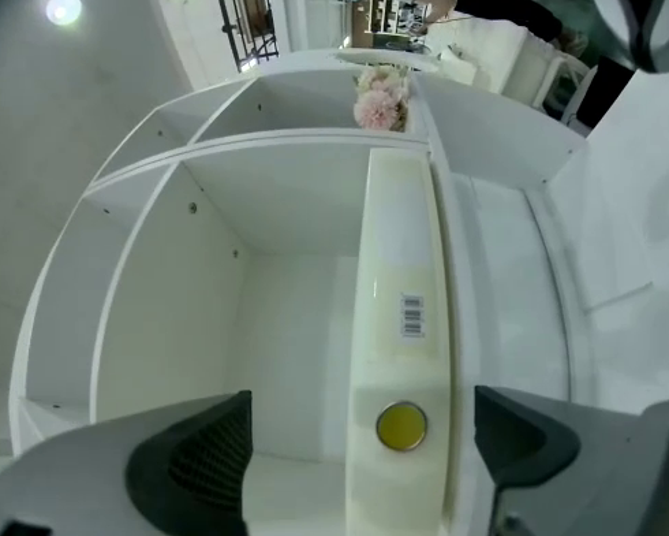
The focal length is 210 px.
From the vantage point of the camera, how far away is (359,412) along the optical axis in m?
0.095

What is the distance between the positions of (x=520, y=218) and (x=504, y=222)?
7.6 cm

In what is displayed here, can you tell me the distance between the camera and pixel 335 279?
0.394m

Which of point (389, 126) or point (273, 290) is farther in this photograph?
point (273, 290)

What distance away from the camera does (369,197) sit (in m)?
0.163

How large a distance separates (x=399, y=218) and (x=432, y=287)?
0.058 meters

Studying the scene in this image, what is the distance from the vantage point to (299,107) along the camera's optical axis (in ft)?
1.337

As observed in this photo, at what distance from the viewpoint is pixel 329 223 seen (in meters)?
0.332

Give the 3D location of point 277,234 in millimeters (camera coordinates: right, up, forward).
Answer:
(-103, 61, 374)

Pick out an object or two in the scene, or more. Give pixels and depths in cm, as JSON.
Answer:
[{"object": "box", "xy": [400, 349], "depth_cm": 10.6}]

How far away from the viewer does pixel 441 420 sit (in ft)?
0.286

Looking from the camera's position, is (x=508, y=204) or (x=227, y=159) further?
(x=508, y=204)

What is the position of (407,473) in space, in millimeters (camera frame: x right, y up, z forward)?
(36, -110, 75)

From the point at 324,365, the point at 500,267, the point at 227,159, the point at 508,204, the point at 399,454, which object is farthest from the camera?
the point at 508,204

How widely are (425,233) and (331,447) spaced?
1.141ft

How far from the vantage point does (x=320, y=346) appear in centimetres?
34.1

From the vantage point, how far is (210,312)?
12.03 inches
